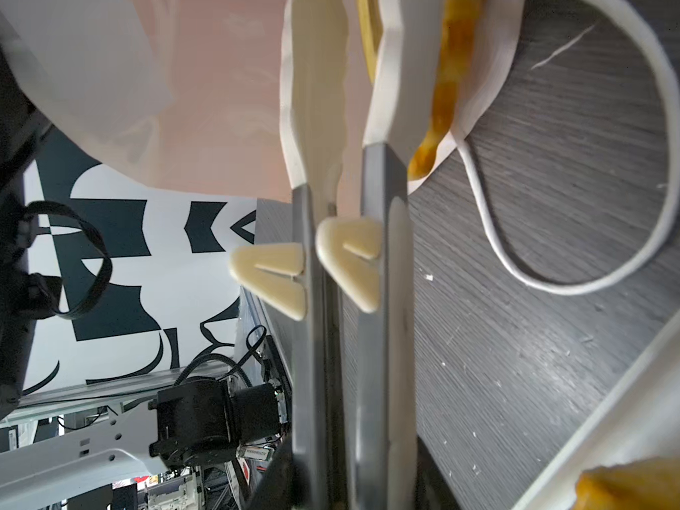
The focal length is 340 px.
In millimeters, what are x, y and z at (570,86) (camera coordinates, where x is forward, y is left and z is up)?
(122, -85, 59)

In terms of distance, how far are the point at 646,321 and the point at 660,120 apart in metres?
0.059

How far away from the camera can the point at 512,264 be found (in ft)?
0.485

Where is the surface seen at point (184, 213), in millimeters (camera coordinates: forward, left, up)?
(605, 270, 68)

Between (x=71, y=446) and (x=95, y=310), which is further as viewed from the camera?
(x=95, y=310)

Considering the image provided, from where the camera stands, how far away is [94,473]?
0.355m

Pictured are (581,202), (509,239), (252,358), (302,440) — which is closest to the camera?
(302,440)

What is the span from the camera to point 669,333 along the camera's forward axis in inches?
3.63

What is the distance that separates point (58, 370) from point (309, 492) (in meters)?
0.782

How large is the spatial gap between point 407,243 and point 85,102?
0.488ft

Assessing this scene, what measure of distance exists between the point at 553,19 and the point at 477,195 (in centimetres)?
6.9

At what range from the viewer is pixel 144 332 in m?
0.681

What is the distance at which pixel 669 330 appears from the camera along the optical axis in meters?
0.092

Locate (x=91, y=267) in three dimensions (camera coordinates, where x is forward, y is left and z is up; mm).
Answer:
(579, 410, -20)

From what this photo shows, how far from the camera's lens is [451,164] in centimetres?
17.8

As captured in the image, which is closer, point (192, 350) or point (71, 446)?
point (71, 446)

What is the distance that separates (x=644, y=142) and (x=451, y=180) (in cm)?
8.3

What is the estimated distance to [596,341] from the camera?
11.9 cm

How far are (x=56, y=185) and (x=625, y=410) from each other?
66.0 centimetres

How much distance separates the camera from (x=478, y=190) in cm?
16.1

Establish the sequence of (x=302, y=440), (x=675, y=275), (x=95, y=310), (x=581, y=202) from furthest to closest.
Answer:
(x=95, y=310) > (x=581, y=202) > (x=675, y=275) > (x=302, y=440)

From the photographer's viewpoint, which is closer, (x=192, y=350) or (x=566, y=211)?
(x=566, y=211)

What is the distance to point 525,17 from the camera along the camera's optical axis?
136 mm
